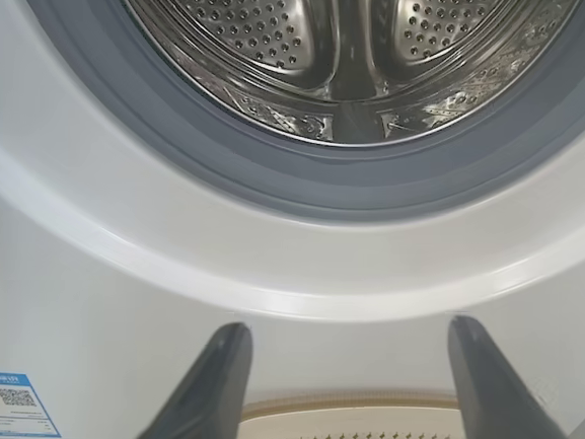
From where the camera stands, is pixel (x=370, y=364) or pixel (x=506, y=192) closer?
pixel (x=506, y=192)
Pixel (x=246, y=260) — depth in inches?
around 13.3in
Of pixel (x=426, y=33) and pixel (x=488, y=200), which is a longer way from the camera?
pixel (x=426, y=33)
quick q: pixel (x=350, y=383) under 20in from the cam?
yes
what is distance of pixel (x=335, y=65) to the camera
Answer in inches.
around 21.8in
